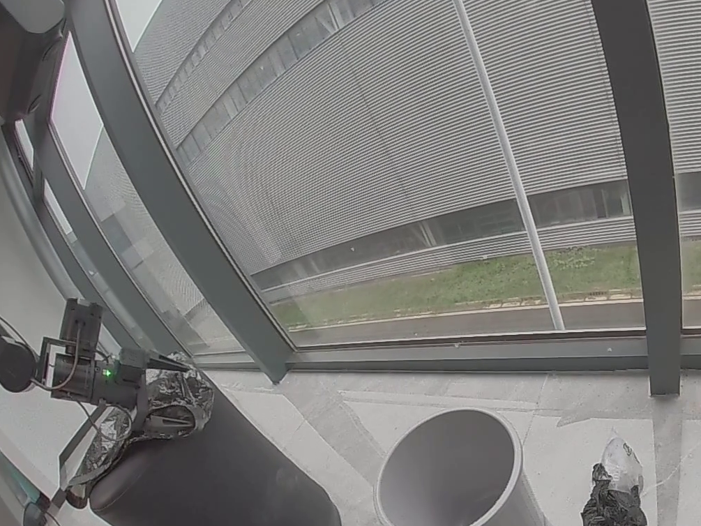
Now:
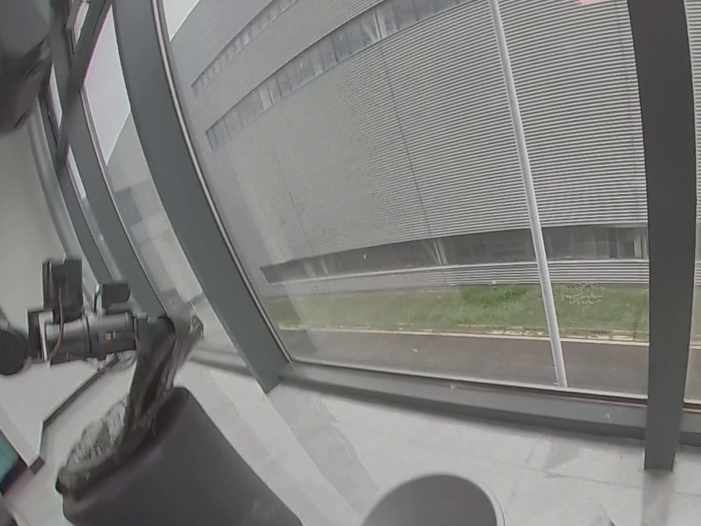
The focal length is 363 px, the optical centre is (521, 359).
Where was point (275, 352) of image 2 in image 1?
[280, 343]
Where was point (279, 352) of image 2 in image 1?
[284, 343]
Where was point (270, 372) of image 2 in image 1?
[277, 363]
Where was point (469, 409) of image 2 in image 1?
[476, 363]
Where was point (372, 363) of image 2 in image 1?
[375, 336]
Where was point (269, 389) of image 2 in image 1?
[278, 379]
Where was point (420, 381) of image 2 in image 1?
[425, 345]
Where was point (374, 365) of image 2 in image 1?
[377, 337]
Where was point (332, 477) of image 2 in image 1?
[350, 447]
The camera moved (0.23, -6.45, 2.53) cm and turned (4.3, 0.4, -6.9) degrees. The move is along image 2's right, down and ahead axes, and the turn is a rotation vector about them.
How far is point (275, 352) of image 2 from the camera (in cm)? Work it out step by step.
Match in image 1: (280, 343)
Lens distortion: too large to triangulate
Depth: about 132.0 cm
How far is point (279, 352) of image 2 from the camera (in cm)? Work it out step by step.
Match in image 1: (284, 343)
Lens distortion: too large to triangulate
Depth: about 133.7 cm
